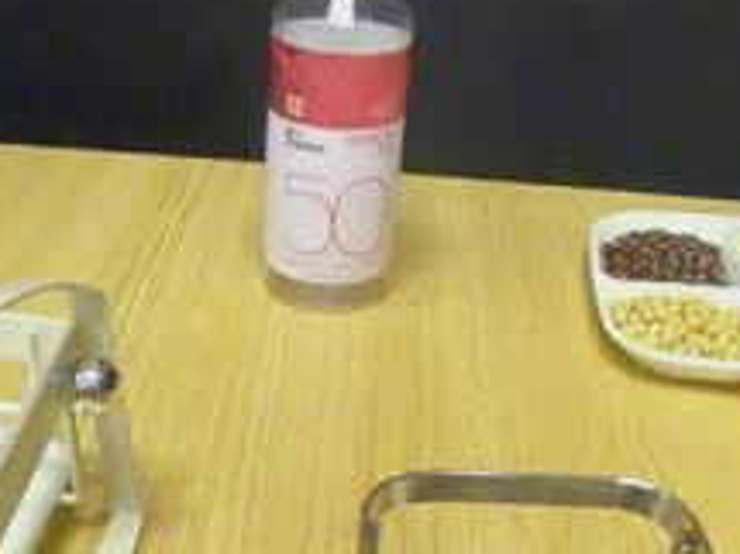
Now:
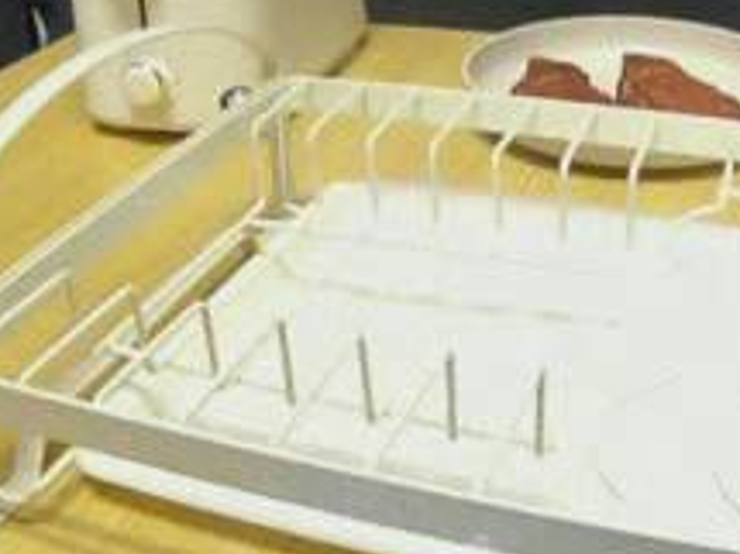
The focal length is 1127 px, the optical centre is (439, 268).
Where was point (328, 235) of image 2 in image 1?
out of view
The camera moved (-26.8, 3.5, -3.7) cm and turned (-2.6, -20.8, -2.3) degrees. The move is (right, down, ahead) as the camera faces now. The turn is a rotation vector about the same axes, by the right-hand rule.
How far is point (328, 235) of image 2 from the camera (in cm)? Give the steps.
Match in image 1: out of view, so can't triangulate
Estimated depth ≈ 47.8 cm
